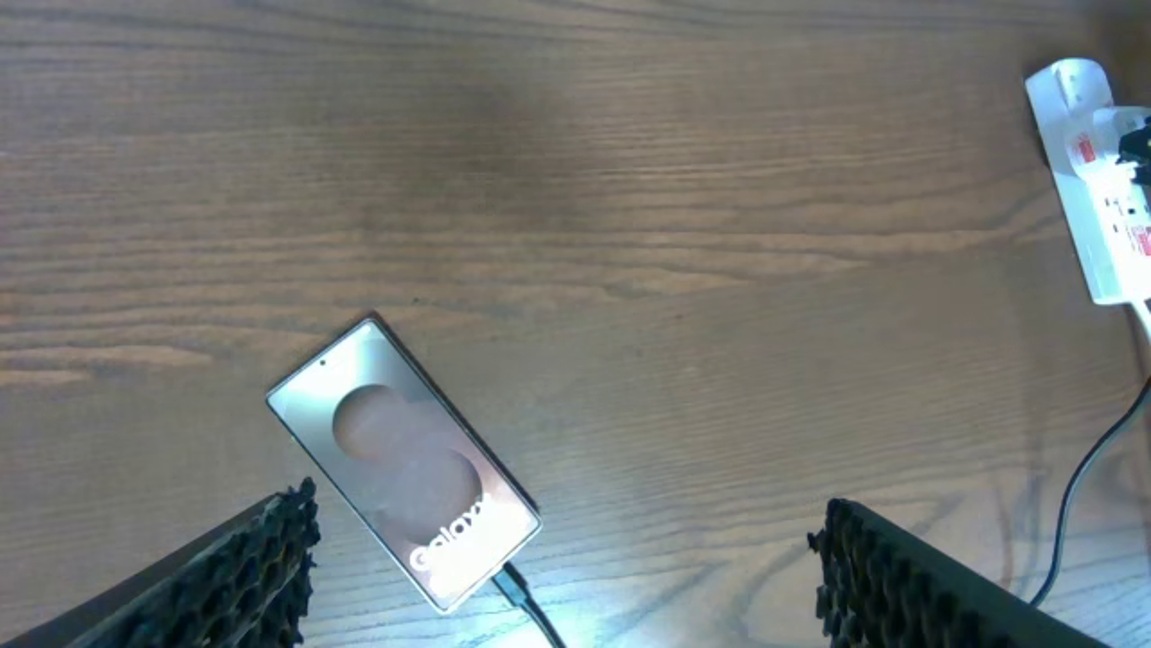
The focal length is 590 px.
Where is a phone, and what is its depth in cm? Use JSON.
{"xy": [382, 431], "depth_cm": 34.2}
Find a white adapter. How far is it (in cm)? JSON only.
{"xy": [1081, 119], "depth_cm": 46.1}
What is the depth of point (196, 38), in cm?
36.4
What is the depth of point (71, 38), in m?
0.348
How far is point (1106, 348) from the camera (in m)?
0.477
